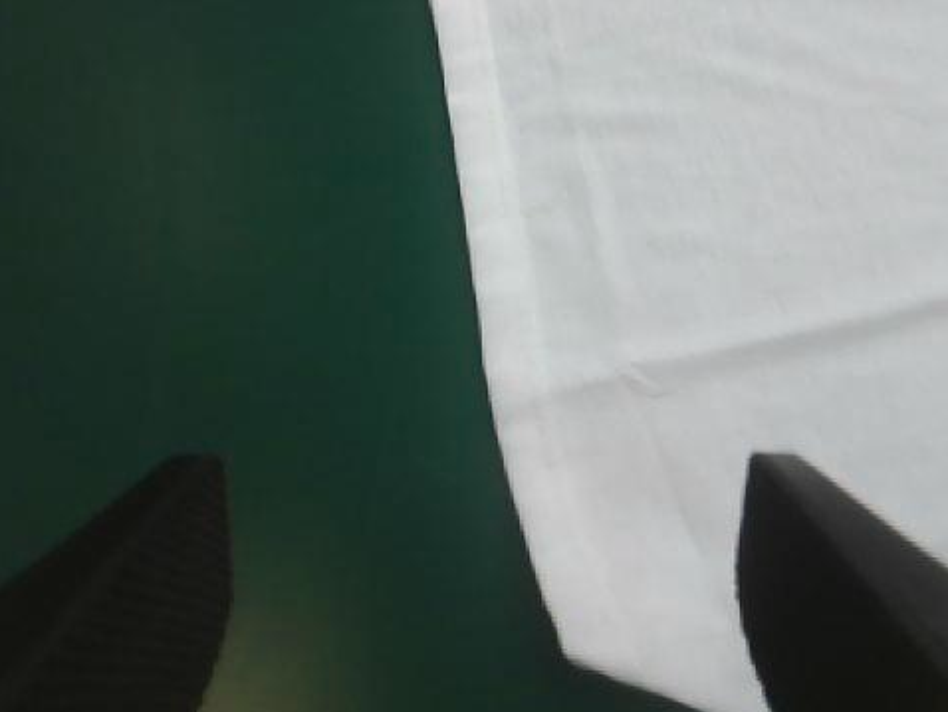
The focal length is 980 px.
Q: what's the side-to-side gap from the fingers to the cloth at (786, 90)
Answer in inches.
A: 4.6 inches right
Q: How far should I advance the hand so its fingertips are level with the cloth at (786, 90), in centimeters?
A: ~26.7 centimeters
